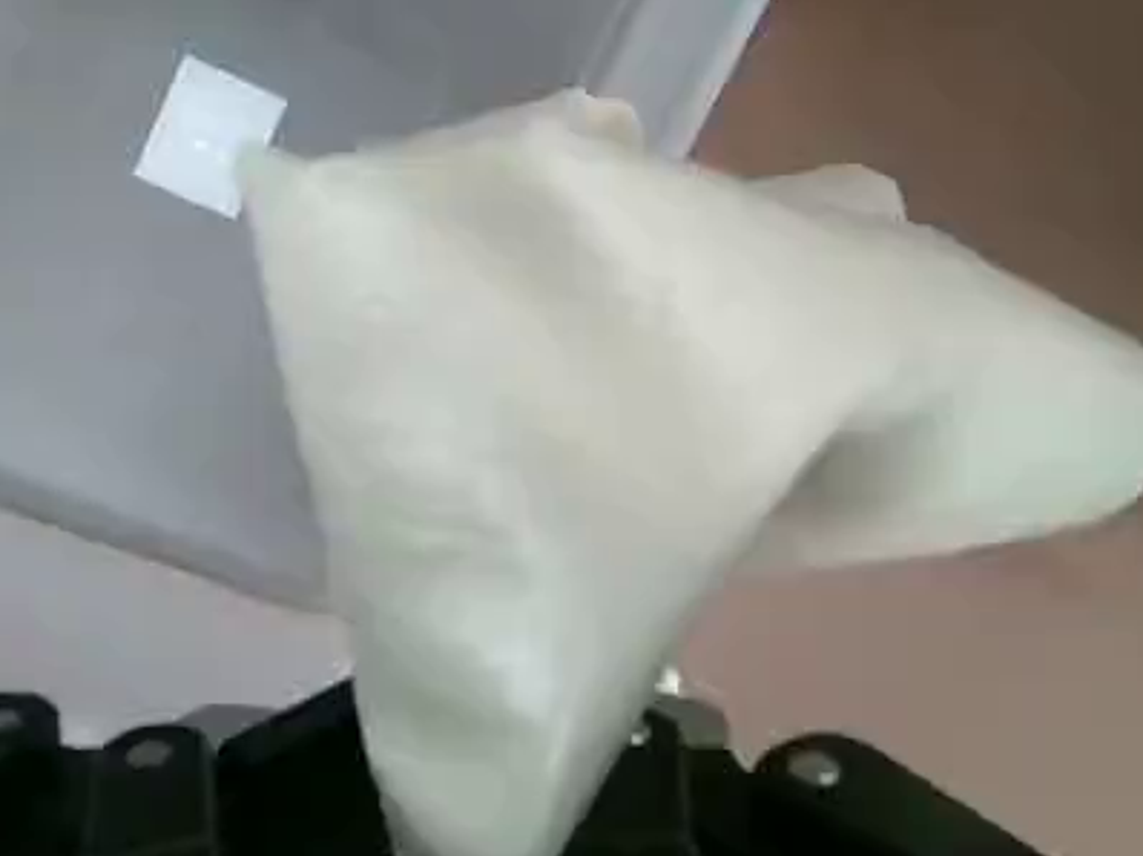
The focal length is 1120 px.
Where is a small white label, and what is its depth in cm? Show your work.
Location: (213, 116)
Opposite edges: (184, 196), (236, 77)
Apparent size = sqrt((236 - 184)^2 + (196 - 77)^2) = 130 px
Physical size: about 4.4 cm
Depth = focal length * physical size / apparent size = 1120 * 4.4 / 130 = 37.9 cm
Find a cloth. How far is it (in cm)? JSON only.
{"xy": [601, 374], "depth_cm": 14.3}
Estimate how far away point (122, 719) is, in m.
0.337
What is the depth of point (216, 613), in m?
0.401
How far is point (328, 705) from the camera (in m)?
0.114
